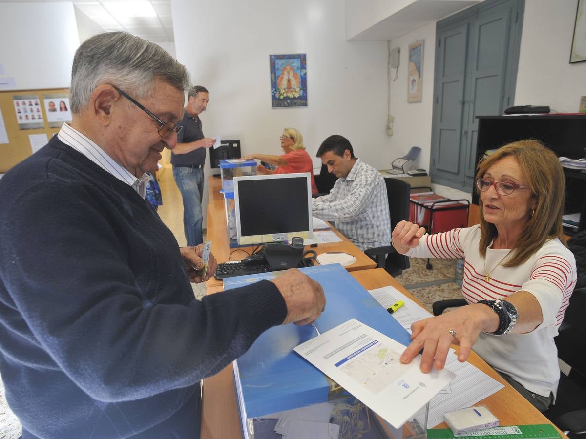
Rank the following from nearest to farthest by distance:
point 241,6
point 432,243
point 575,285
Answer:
point 575,285, point 432,243, point 241,6

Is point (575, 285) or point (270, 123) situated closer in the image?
point (575, 285)

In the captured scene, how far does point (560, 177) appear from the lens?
45.1 inches

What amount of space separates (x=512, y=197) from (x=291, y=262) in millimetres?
918

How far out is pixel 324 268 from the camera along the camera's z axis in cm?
114

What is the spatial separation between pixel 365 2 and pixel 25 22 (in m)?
4.03

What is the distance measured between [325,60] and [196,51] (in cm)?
167

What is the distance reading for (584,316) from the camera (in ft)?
4.32

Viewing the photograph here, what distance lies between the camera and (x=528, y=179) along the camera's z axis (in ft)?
3.76

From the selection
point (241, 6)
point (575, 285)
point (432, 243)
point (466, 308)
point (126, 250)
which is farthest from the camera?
point (241, 6)

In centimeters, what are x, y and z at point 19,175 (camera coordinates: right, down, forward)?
(-43, -7, 56)

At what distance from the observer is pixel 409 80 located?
4.51 metres

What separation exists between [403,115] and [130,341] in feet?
15.9

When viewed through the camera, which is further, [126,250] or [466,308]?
[466,308]

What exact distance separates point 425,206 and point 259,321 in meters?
3.45

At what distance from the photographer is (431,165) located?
14.0ft

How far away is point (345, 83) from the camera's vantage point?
4960mm

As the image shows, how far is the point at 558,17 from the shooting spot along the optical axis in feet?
8.53

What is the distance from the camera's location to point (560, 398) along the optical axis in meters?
1.28

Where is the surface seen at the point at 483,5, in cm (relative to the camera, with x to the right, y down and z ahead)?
(167, -187, 322)

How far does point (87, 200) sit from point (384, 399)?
0.57m

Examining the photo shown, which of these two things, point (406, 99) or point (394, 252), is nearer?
point (394, 252)

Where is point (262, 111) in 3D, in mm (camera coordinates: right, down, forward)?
(-400, -1442, 4849)
